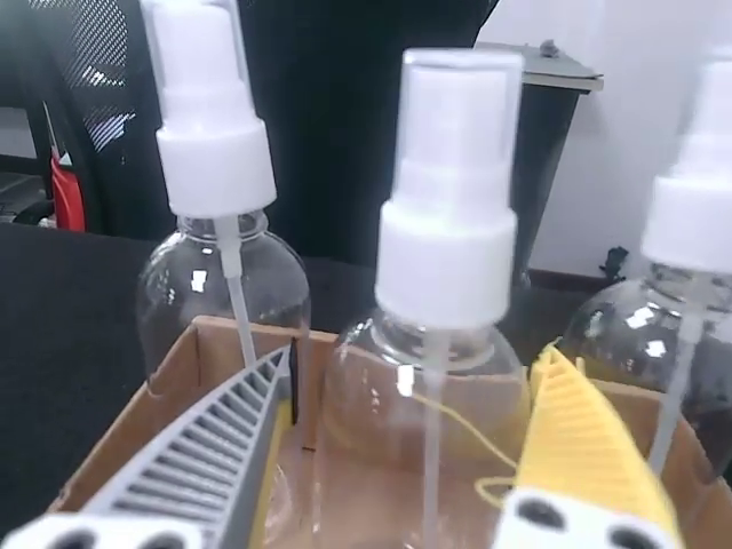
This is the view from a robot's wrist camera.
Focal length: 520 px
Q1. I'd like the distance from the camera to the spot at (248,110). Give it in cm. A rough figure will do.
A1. The depth is 11 cm.

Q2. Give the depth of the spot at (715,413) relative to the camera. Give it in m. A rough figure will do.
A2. That's 0.11 m.

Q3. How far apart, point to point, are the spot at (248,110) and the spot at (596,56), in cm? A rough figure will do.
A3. It comes to 152 cm.

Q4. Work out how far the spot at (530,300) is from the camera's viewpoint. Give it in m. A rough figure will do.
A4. Roughly 0.31 m from the viewpoint.

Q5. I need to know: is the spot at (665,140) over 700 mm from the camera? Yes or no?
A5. yes

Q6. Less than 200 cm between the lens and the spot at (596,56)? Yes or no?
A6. yes

